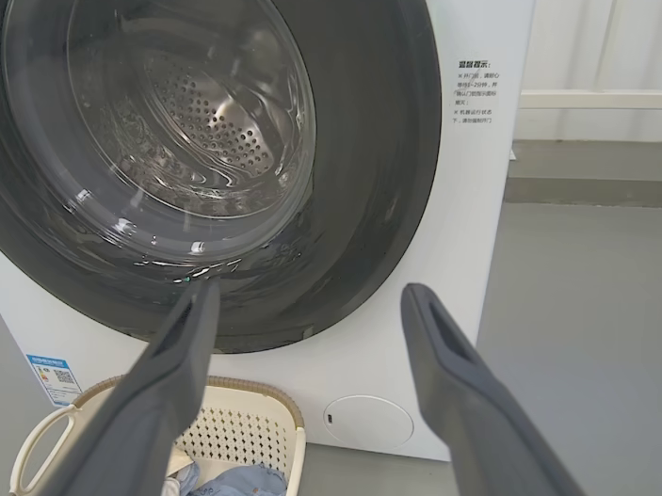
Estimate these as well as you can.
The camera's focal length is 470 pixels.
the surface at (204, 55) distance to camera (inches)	15.9
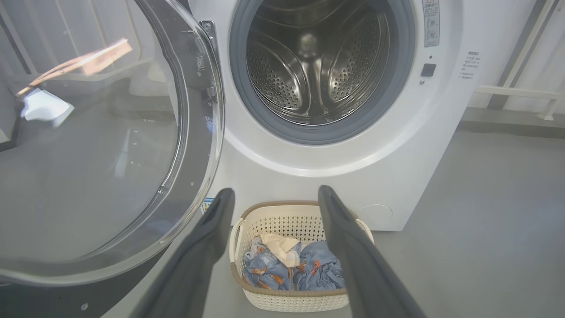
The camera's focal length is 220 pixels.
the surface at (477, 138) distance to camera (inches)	45.2
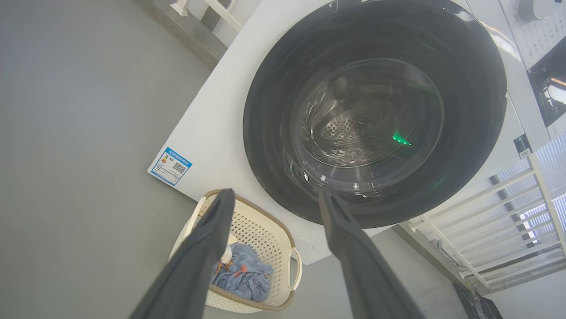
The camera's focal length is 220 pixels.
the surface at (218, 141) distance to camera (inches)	18.9
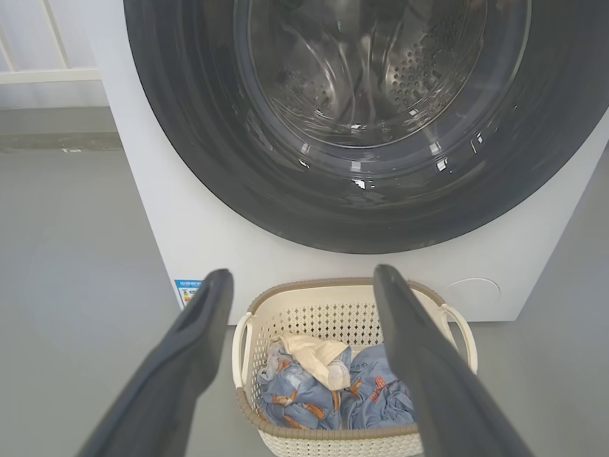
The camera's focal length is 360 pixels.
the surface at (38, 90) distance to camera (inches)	47.6
